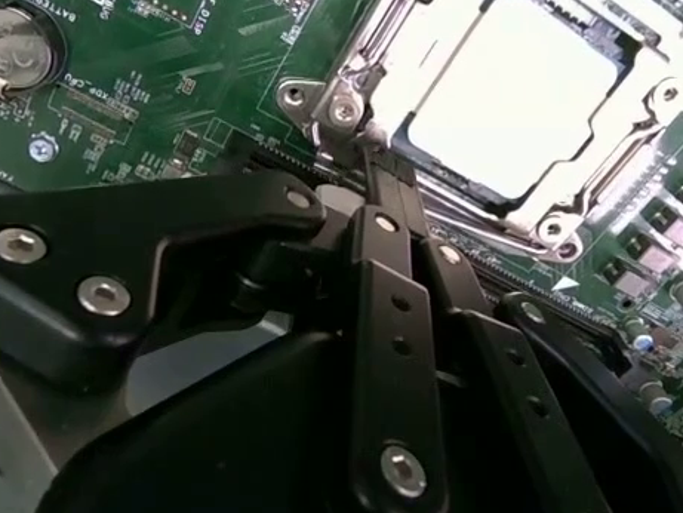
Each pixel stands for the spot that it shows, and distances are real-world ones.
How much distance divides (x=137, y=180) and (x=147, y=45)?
0.038 m

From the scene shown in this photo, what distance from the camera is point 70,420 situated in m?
0.069

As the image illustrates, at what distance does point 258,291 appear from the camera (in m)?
0.111

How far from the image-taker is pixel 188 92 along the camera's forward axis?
0.150 meters

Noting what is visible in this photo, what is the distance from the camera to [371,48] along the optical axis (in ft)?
0.458

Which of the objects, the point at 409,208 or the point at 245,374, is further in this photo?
the point at 409,208

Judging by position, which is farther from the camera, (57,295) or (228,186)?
(228,186)

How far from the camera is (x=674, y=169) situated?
0.166m

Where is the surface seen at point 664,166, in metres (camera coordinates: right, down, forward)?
(0.091, -0.025, 0.165)

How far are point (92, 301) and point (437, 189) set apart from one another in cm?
10.9

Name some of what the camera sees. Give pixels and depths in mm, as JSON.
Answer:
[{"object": "coin battery", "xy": [12, 45], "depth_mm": 136}, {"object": "cpu cover", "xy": [436, 25], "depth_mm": 136}]

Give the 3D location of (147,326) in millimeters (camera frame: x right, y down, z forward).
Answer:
(-24, 9, 73)

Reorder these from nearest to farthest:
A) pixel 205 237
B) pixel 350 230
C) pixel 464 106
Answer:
pixel 205 237
pixel 350 230
pixel 464 106

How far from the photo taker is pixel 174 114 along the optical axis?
0.153 meters

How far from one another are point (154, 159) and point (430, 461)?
12.0 centimetres

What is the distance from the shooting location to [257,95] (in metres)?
0.151

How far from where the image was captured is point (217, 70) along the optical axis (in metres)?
0.147
